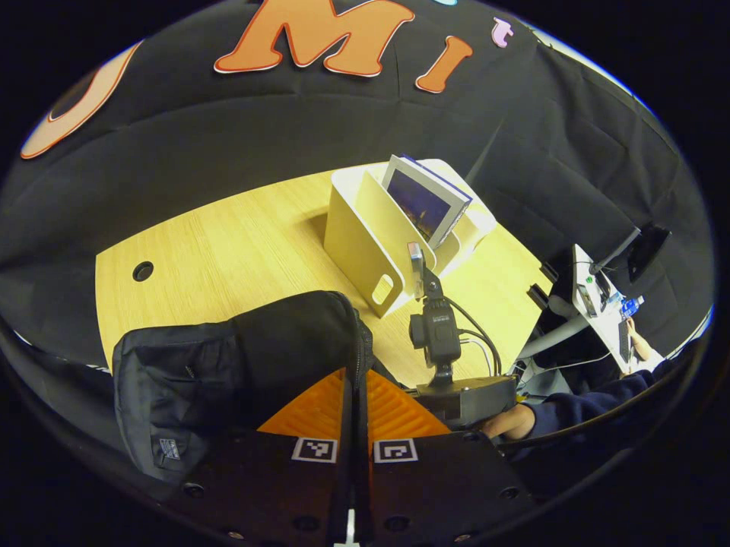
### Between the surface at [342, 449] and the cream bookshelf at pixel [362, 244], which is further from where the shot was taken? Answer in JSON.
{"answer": "cream bookshelf at pixel [362, 244]"}

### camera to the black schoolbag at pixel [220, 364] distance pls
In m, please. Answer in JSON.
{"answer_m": 0.28}

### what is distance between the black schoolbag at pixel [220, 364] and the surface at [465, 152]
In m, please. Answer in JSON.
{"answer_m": 1.12}

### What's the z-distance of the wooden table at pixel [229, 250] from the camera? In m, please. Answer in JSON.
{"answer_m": 0.45}

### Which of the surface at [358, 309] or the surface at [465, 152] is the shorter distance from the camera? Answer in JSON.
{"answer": "surface at [358, 309]"}

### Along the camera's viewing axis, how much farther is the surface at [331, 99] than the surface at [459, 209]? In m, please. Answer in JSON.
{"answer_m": 0.06}

